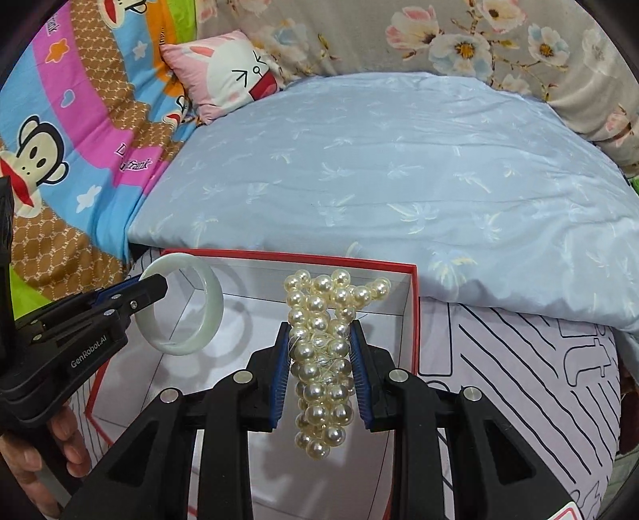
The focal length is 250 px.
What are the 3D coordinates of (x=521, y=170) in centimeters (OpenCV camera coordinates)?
(29.9, -14.7, 25.6)

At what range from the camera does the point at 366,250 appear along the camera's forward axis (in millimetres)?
203

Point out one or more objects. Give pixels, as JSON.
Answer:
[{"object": "bunched pearl strand", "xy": [324, 360]}]

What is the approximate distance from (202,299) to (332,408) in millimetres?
196

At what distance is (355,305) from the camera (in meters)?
0.13

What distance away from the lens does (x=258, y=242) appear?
23.7cm

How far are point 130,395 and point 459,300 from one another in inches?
12.33

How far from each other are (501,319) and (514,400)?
0.07 metres

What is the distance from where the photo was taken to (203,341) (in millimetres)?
176

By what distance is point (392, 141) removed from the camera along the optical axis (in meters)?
0.33

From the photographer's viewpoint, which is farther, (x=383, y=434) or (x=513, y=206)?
(x=513, y=206)

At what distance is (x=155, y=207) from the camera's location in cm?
32.9

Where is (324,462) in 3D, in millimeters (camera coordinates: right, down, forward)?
(3, 135, 135)

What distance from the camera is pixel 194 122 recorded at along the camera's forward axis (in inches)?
22.58

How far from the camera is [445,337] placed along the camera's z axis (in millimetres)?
178

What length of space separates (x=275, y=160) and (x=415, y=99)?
1.439ft

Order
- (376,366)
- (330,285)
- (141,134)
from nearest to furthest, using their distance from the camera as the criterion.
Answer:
(376,366), (330,285), (141,134)

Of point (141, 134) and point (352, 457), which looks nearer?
point (352, 457)
